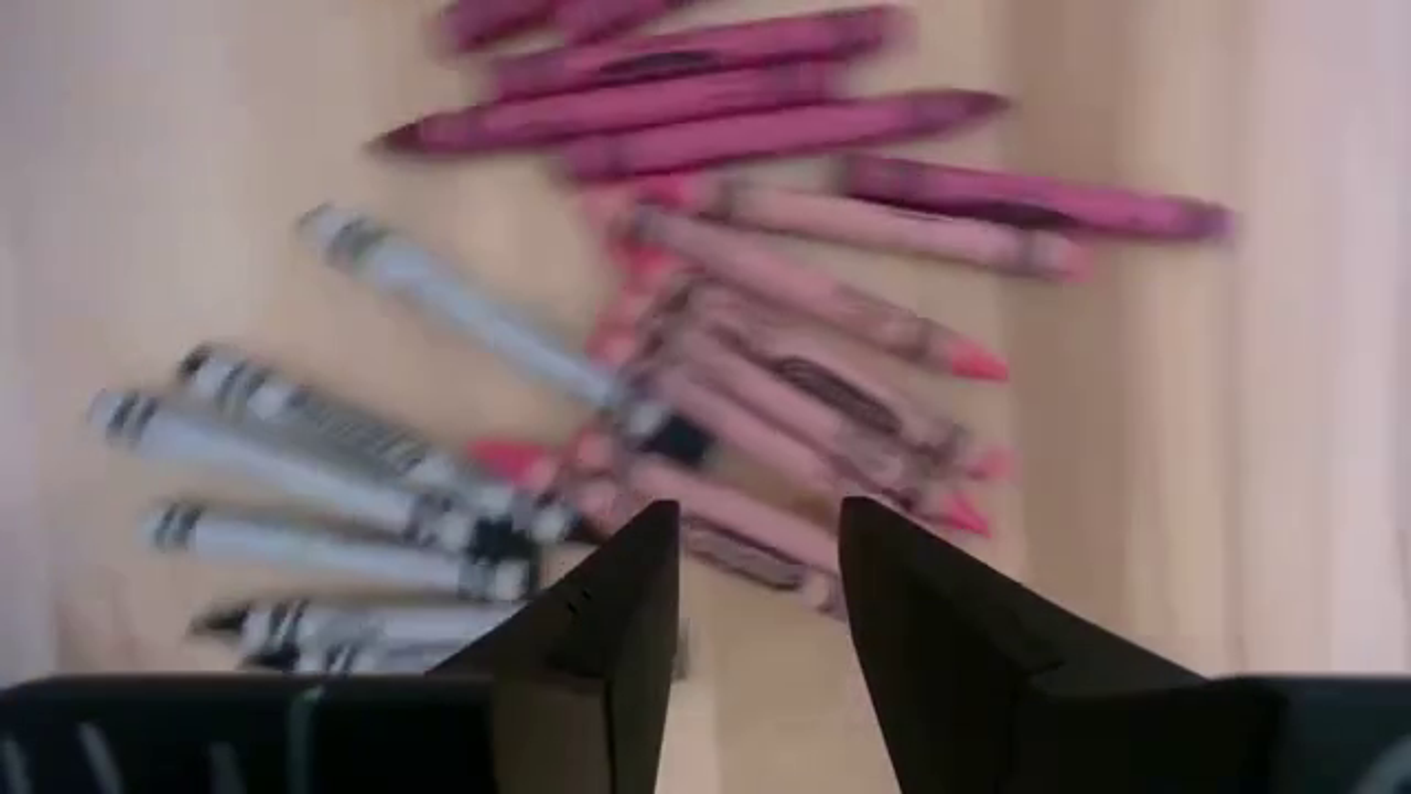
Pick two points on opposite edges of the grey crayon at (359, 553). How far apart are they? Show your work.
Real span: about 8.5 cm
Edge pixels: (145, 527), (537, 575)
Apparent span = sqrt((537 - 145)^2 + (575 - 527)^2) = 395 px
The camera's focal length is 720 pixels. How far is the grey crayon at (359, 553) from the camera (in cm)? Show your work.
Depth = focal length * real span / apparent span = 720 * 8.5 / 395 = 15.5 cm
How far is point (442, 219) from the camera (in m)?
0.15
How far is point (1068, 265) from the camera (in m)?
0.15
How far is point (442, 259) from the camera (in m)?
0.15
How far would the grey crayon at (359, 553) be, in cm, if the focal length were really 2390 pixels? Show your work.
Depth = focal length * real span / apparent span = 2390 * 8.5 / 395 = 51.4 cm
